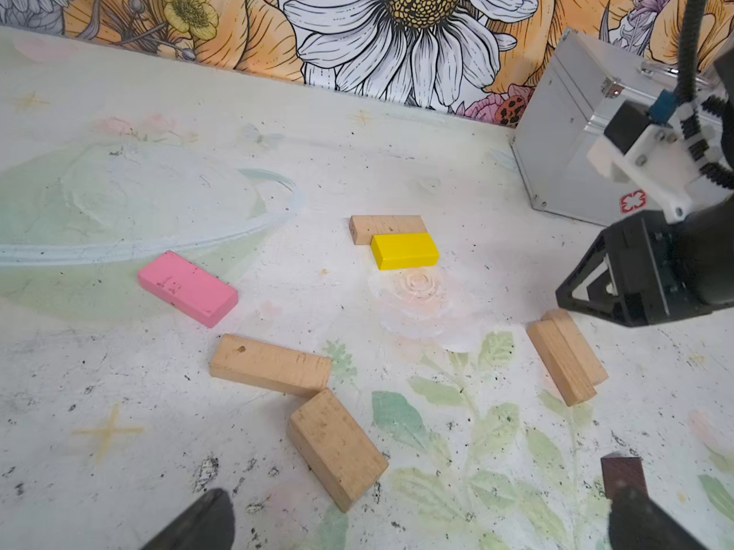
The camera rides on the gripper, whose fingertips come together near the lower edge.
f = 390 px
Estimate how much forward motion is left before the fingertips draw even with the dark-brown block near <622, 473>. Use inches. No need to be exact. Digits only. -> 6
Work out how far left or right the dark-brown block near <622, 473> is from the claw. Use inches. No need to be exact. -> right 6
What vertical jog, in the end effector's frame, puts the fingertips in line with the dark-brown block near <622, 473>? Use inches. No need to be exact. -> down 7
